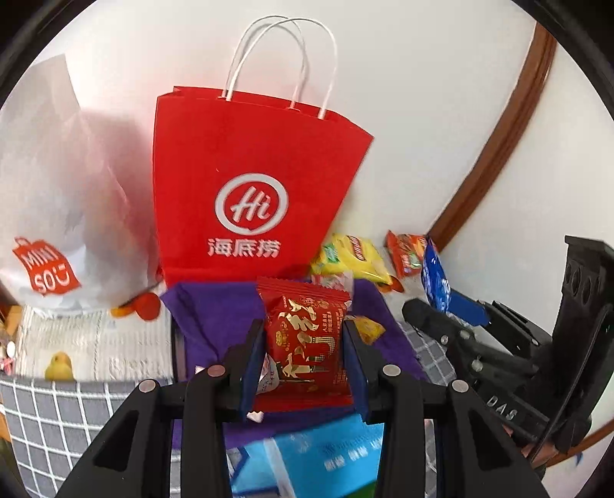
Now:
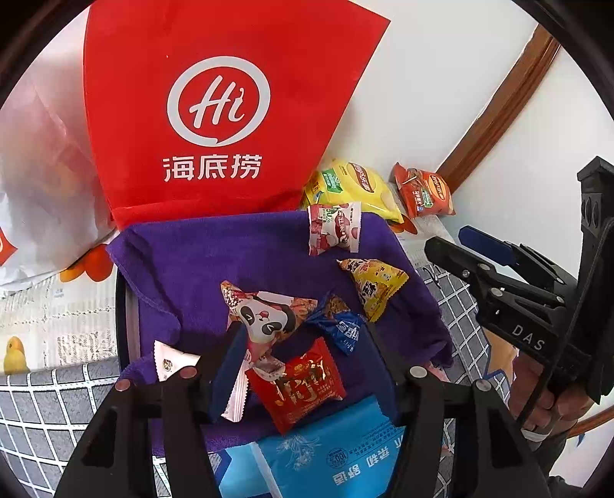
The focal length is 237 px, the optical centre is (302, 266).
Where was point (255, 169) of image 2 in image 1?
[275, 250]
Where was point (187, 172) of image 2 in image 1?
[225, 250]
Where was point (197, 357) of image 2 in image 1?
hidden
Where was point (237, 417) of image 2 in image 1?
[259, 419]
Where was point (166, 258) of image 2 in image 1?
[205, 310]
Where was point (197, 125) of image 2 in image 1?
[235, 220]
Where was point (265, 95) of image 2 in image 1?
[284, 201]
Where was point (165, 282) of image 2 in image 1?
[206, 328]
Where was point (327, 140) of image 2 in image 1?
[326, 229]
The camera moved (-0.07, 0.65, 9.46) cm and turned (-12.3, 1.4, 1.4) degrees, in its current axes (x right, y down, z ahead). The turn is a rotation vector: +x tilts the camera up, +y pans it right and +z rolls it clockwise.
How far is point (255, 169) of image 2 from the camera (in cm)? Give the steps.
In image 1: (275, 250)
Lens distortion: too large to triangulate
Estimated depth ≈ 21.5 cm
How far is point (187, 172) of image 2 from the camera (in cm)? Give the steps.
In image 1: (225, 250)
Lens distortion: too large to triangulate
Estimated depth ≈ 18.9 cm
